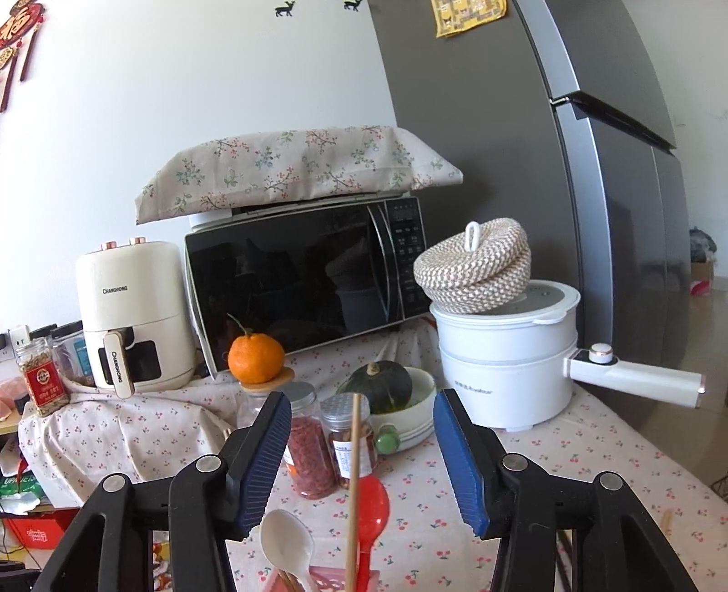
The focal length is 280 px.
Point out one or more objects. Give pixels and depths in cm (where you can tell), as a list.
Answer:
- fridge (569, 160): 48.6 cm
- single chopstick (353, 483)
- squash (387, 392): 46.2 cm
- white spoon (285, 547): 17.7 cm

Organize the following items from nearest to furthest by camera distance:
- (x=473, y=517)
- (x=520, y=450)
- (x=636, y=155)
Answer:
(x=473, y=517) < (x=520, y=450) < (x=636, y=155)

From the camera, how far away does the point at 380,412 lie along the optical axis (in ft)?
1.464

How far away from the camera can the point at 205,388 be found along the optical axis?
1.857 feet

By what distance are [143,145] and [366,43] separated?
0.779m

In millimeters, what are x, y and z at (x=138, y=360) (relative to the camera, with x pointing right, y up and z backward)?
(-425, -102, -517)

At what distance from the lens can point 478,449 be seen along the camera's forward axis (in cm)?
8.1

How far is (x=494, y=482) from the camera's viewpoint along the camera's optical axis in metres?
0.070

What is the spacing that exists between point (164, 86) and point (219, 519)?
105.6 centimetres

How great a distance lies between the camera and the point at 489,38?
52.1cm

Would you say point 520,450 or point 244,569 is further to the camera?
point 520,450

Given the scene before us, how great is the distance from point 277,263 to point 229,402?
0.272 meters

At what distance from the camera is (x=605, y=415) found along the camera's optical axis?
1.311 ft

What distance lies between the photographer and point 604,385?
35.8cm

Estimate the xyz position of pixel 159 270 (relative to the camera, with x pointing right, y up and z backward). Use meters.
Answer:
(-0.394, 0.068, -0.554)

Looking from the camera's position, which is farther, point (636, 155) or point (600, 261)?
point (636, 155)

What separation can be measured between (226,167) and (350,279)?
30.5cm

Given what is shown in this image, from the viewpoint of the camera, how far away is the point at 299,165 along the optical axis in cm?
53.0
